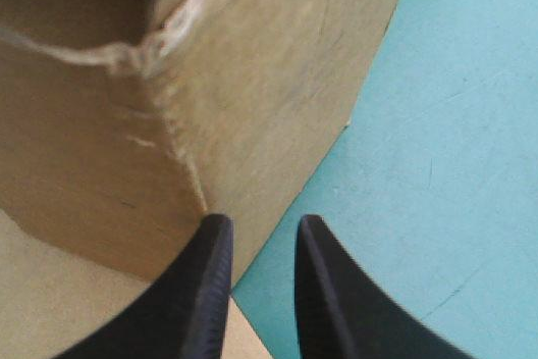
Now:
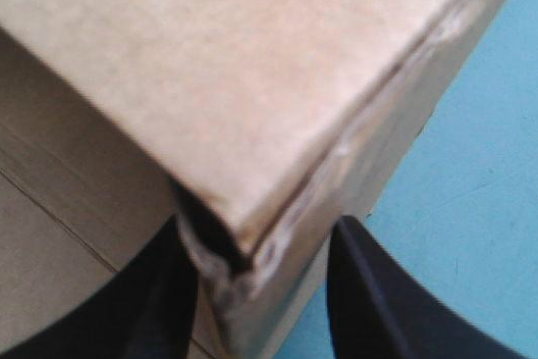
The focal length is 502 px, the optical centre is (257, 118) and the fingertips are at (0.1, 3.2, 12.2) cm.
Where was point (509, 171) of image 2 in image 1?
[484, 79]
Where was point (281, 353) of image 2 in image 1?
[265, 252]
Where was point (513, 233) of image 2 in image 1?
[486, 137]
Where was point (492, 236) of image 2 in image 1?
[466, 140]
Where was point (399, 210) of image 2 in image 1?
[375, 120]
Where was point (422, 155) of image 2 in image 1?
[397, 66]
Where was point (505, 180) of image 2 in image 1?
[480, 86]
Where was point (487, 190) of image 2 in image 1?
[462, 97]
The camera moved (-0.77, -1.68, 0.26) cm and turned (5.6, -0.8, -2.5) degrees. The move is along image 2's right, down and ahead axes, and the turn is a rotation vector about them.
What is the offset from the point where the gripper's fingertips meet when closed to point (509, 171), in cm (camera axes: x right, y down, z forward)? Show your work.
Same point in image 1: (484, 79)
Lens distortion: small
Without the rotation = (484, 79) rotated by (-5.6, 0.8, 2.5) degrees = (492, 138)
Shift in y = 138 - 171 = -33 px
Pixels from centre = 138 - 118 = 20 px
Depth = (focal length × move down - pixels from centre × move ahead) / shift = (502 × (-1.68) - 20 × 0.26) / (-33) = (-843.36 - 5.2) / (-33) = -848.56 / (-33) = 25.7 cm
Right of the camera = (x - centre x) × depth / focal length = (509 - 257) × 25.7 / 502 = 12.9 cm
Down from the camera = (y - centre y) × depth / focal length = (171 - 118) × 25.7 / 502 = 2.7 cm
Offset = (right, down, depth) - fingertips = (12.9, 2.7, 25.7) - (0.1, 3.2, 12.2) = (12.8, -0.5, 13.5) cm
Would closing now pinch that exact spot? no
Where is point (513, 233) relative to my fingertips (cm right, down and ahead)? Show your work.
Same point in image 1: (486, 137)
Lens distortion: small
Without the rotation = (486, 137) rotated by (-5.6, 0.8, 2.5) degrees = (495, 197)
Shift in y = 197 - 233 = -36 px
Pixels from centre = 197 - 118 = 79 px
Depth = (focal length × move down - pixels from centre × move ahead) / shift = (502 × (-1.68) - 79 × 0.26) / (-36) = (-843.36 - 20.54) / (-36) = -863.9 / (-36) = 24.0 cm
Right of the camera ≈ 12.1 cm
Down from the camera ≈ 5.4 cm
Offset = (right, down, depth) - fingertips = (12.1, 5.4, 24.0) - (0.1, 3.2, 12.2) = (12.0, 2.2, 11.8) cm
Would closing now pinch that exact spot? no
